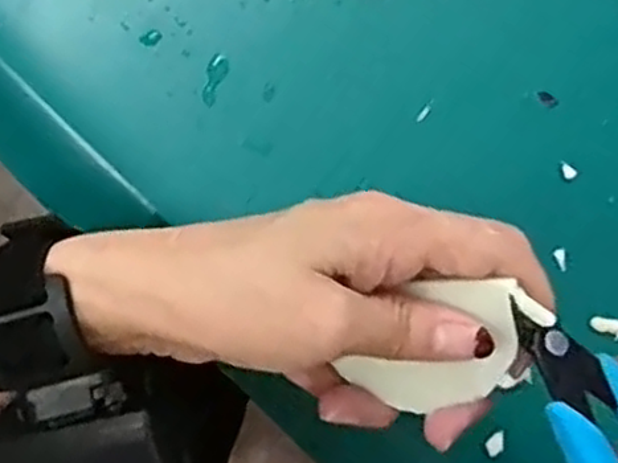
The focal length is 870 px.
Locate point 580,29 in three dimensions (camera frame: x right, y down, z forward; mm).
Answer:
(115, -87, 387)

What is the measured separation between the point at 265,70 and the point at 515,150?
0.352 ft

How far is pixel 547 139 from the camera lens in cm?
37.3

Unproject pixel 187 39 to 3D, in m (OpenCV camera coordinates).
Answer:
(-0.052, -0.082, 0.361)

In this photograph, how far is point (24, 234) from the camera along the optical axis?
28.0cm

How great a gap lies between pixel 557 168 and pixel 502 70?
1.84 inches

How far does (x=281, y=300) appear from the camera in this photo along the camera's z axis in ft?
0.85

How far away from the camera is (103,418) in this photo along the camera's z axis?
0.940ft

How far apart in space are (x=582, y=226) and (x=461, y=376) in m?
0.10

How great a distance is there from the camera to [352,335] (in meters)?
0.27

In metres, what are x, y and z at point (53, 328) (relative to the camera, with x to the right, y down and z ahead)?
(-0.080, 0.030, 0.267)

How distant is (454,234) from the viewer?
278mm

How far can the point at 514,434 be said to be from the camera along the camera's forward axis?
33.8 centimetres

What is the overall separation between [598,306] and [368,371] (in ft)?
0.35

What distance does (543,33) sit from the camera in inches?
15.12

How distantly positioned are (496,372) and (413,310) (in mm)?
33

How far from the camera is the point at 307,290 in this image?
259 millimetres

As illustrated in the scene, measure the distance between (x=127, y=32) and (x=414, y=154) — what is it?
129 millimetres
